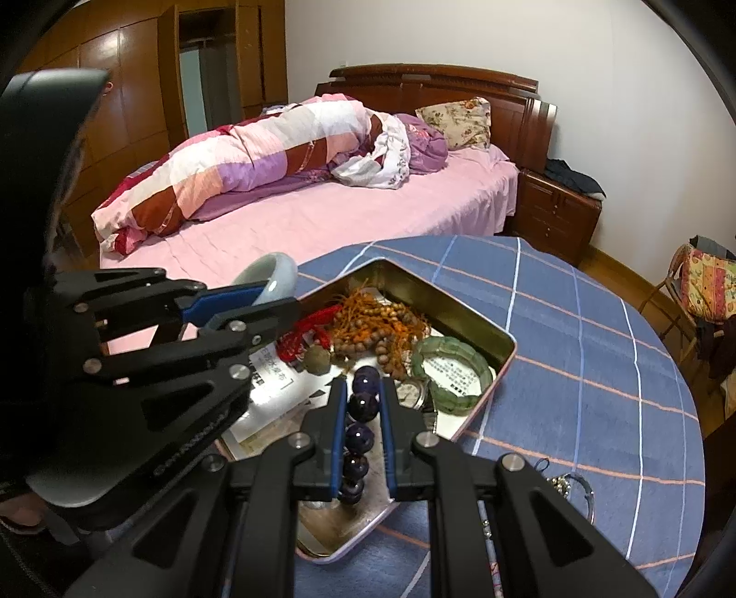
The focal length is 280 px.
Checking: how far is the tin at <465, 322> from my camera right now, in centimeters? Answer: 22.0
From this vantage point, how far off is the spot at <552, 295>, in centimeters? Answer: 28.0
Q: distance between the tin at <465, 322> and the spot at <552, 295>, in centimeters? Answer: 16.0
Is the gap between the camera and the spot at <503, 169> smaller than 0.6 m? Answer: no
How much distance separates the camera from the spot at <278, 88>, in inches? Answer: 89.2
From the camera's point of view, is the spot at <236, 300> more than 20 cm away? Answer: no
